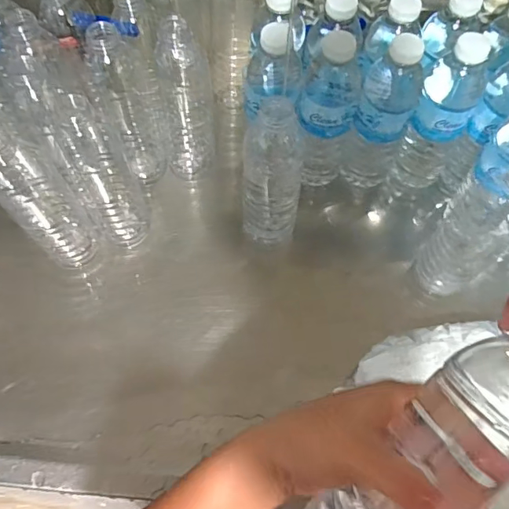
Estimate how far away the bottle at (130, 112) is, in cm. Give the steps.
Endpoints: (98, 20), (162, 174)
Actual span ≈ 19.0 cm
Span in pixels = √((162 - 98)² + (174 - 20)²) = 167 px
Focal length ≈ 480 px
Distance = focal length × actual span / span in pixels = 480 × 19.0 / 167 = 54.6 cm
